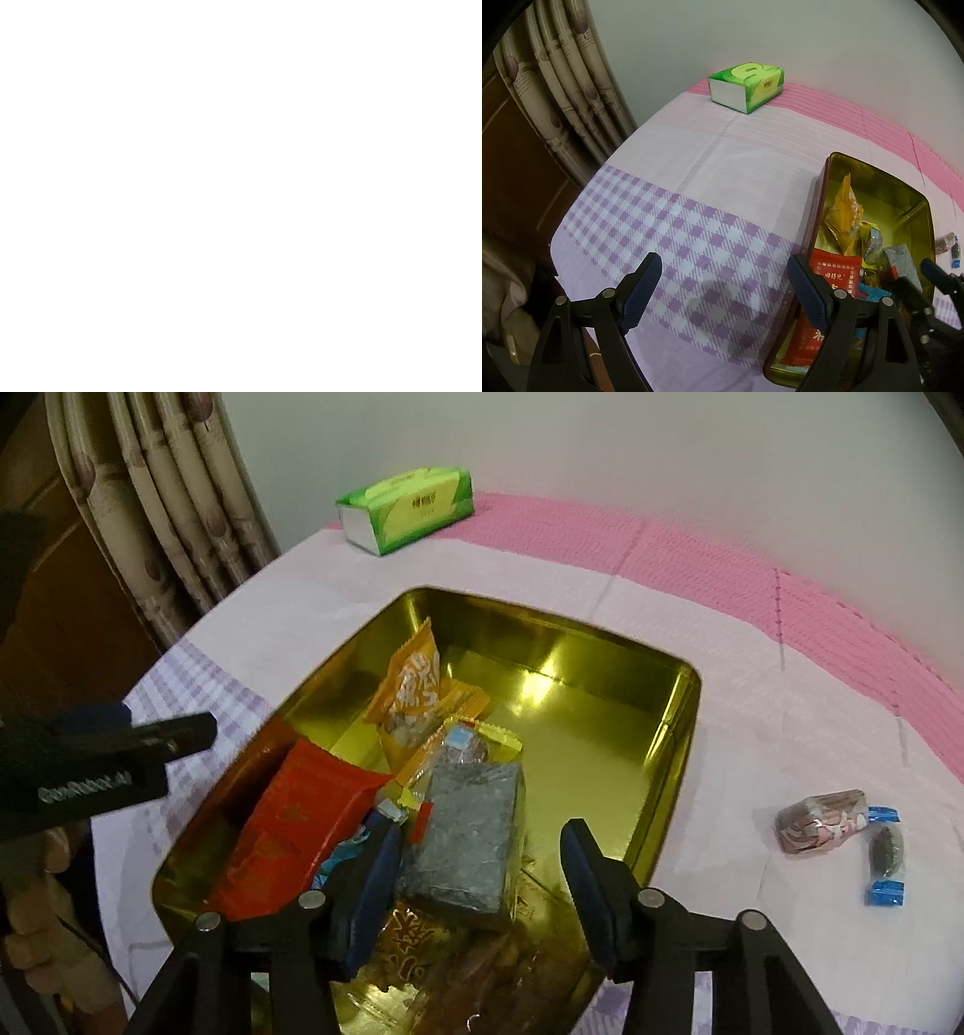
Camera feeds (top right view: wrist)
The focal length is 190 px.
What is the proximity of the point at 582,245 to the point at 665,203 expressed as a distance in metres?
0.143

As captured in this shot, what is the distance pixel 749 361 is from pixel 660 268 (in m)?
0.126

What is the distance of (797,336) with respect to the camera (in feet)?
0.371

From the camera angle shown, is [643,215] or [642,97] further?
[642,97]

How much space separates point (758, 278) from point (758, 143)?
19.0 cm

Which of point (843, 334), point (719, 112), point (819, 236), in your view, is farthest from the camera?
point (719, 112)

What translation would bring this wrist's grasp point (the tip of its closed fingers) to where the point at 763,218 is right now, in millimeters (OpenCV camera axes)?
(44, -18, 69)

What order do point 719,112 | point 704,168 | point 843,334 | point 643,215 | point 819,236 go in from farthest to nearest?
point 719,112 > point 704,168 > point 643,215 > point 819,236 > point 843,334

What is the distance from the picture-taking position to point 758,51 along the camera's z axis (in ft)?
1.115

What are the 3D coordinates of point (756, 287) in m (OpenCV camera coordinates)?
(0.031, 0.081, 0.163)

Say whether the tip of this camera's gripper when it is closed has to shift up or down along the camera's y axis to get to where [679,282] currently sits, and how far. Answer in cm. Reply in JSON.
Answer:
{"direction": "down", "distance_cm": 4.4}

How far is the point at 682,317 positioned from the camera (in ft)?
0.497

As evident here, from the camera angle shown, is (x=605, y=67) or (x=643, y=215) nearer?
(x=643, y=215)

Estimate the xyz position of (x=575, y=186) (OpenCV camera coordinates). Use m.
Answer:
(-0.785, -0.091, 0.749)

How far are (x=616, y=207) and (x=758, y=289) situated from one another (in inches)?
8.30

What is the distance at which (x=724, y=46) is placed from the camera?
14.25 inches

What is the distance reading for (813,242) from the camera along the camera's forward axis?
13.4cm

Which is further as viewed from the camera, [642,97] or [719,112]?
[642,97]

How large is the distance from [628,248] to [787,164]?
231 mm

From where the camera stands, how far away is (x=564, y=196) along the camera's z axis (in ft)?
2.422

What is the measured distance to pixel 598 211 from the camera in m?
0.230

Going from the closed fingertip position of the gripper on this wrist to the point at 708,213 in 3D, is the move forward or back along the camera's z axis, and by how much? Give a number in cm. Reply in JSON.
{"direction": "forward", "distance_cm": 7.8}

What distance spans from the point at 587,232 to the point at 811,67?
21.80 inches

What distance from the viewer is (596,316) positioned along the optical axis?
0.050 meters

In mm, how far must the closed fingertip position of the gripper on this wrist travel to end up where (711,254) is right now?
57

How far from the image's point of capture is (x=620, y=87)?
0.652m

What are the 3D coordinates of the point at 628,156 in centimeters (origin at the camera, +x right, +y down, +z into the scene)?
(-16.5, -8.2, 28.2)
